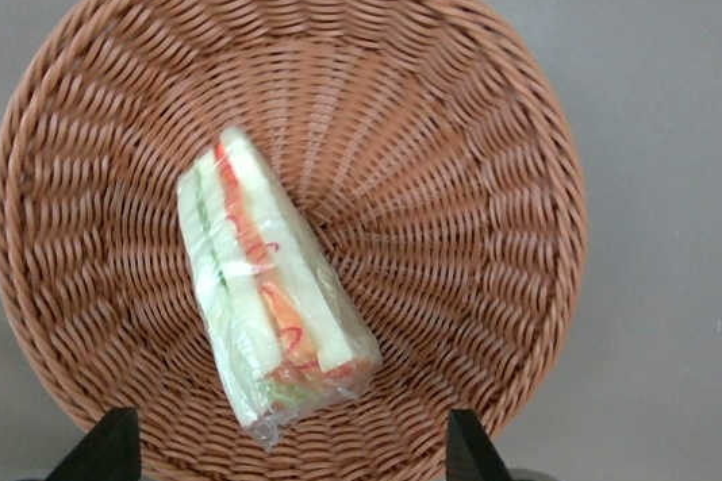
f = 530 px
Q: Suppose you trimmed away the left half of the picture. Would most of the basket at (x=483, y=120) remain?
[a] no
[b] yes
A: b
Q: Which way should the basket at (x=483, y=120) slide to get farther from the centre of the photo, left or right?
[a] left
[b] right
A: b
